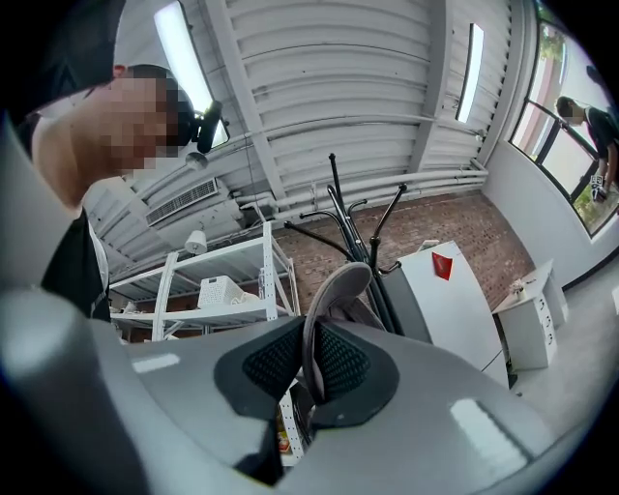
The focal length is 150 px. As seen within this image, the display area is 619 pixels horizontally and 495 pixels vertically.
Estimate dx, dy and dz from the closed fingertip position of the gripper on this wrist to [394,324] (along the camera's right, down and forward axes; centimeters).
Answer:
(19.3, 12.4, 17.5)

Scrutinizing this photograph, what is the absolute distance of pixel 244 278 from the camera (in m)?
1.415

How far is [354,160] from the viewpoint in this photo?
1.646 meters

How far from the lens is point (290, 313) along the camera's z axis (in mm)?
997

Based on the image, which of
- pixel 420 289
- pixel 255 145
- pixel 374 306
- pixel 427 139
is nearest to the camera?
pixel 374 306

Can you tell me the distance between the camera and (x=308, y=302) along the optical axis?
1.341 metres

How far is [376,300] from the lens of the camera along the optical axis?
0.321 m

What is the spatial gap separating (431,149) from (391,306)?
2547mm

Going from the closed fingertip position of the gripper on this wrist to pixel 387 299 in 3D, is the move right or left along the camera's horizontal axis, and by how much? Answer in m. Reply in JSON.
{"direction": "right", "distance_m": 0.186}

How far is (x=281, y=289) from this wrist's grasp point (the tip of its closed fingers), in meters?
0.890

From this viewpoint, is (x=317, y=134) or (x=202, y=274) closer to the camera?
(x=202, y=274)

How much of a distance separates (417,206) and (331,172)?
4.365 feet

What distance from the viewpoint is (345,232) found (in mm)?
445

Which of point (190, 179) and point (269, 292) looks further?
point (190, 179)

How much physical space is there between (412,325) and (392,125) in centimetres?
201.5

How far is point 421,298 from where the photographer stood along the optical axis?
2.192ft

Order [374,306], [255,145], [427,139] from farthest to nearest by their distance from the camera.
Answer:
[427,139] > [255,145] > [374,306]

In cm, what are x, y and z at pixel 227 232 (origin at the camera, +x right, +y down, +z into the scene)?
(-110.4, -17.6, 176.5)

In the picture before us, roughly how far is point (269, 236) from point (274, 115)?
1.183 metres

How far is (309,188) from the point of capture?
1895 mm

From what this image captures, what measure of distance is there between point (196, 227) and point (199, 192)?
0.504m

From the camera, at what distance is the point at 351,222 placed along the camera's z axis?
0.442m

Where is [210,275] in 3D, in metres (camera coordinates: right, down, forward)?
(-0.955, 0.276, 1.204)

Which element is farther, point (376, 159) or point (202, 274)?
point (376, 159)

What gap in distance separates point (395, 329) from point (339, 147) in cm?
180.4

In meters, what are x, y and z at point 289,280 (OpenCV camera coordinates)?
(-0.225, 0.358, 1.459)

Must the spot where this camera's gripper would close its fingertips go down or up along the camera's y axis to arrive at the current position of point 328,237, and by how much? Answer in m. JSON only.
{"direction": "up", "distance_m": 0.154}
